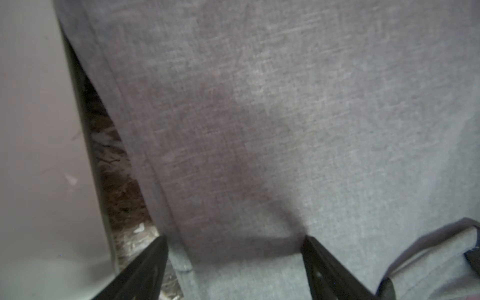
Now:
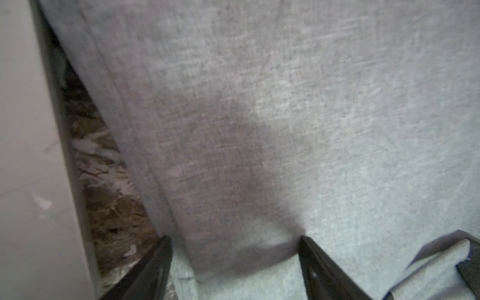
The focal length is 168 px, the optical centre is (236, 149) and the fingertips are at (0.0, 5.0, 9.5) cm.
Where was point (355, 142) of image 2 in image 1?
[334, 124]
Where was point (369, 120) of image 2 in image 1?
[345, 103]
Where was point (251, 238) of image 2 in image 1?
[243, 220]
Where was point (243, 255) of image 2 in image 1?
[237, 239]
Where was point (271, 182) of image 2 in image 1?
[255, 162]
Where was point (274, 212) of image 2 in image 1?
[262, 194]
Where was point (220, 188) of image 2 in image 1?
[210, 171]
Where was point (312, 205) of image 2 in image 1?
[303, 190]
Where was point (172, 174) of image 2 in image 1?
[166, 160]
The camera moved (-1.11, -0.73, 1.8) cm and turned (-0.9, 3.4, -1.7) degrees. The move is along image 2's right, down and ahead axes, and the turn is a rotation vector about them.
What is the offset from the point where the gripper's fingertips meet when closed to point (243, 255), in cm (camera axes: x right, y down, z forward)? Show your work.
Same point in image 1: (237, 239)
Lens distortion: small
Without the rotation = (237, 239) rotated by (0.9, -3.4, 1.7) degrees = (224, 236)
Disparity in x = 224 − 243 = -19 px
Pixels from centre = 224 − 236 = -12 px
Depth = (focal length × move right − pixels from centre × move ahead) ÷ disparity = (168 × (-1.11) − (-12) × 1.8) ÷ (-19) = (-186.48 − (-21.6)) ÷ (-19) = -164.88 ÷ (-19) = 8.7 cm
Right of the camera ≈ 0.4 cm
Down from the camera ≈ 5.1 cm
From the fingertips = (right, down, depth) − fingertips = (0.4, 5.1, 8.7) − (0.0, 5.0, 9.5) = (0.4, 0.1, -0.8) cm
Between the fingers? yes
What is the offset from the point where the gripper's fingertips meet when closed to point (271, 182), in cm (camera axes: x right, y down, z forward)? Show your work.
Same point in image 1: (255, 162)
Lens distortion: small
Without the rotation = (255, 162) rotated by (0.9, -3.4, 1.7) degrees = (245, 160)
Disparity in x = 245 − 271 = -26 px
Pixels from centre = 245 − 236 = 9 px
Depth = (focal length × move right − pixels from centre × move ahead) ÷ disparity = (168 × (-1.11) − 9 × 1.8) ÷ (-26) = (-186.48 − 16.2) ÷ (-26) = -202.68 ÷ (-26) = 7.8 cm
Right of the camera = (x − centre x) × depth ÷ focal length = (271 − 236) × 7.8 ÷ 168 = 1.6 cm
Down from the camera = (y − centre y) × depth ÷ focal length = (182 − 149) × 7.8 ÷ 168 = 1.5 cm
From the fingertips = (right, down, depth) − fingertips = (1.6, 1.5, 7.8) − (0.0, 5.0, 9.5) = (1.6, -3.5, -1.7) cm
Between the fingers? no
